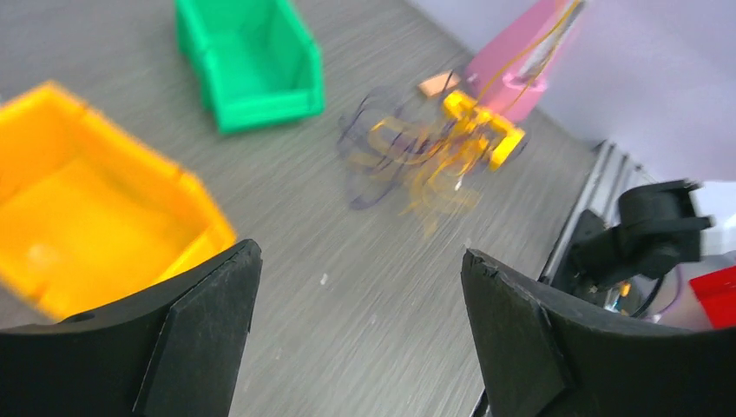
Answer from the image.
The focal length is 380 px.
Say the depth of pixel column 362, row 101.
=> roughly 51.5cm
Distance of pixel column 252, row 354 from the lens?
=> roughly 31.5cm
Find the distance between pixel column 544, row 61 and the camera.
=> roughly 53.4cm
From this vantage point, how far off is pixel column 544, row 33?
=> roughly 50.1cm
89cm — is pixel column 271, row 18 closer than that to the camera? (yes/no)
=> yes
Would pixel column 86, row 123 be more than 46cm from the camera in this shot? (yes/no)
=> no
